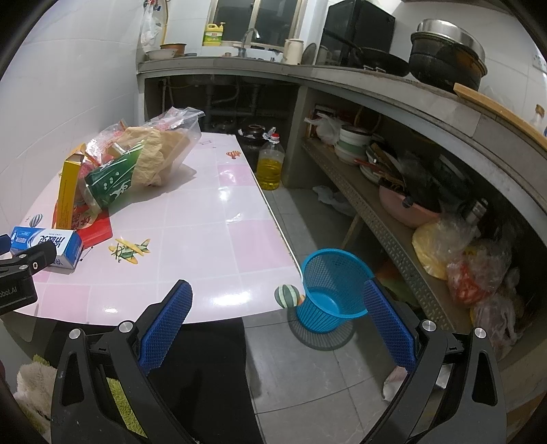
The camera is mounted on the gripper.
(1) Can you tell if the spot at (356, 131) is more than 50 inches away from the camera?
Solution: Nope.
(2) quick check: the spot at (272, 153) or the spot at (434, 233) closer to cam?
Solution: The spot at (434, 233).
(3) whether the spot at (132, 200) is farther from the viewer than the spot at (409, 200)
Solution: Nope.
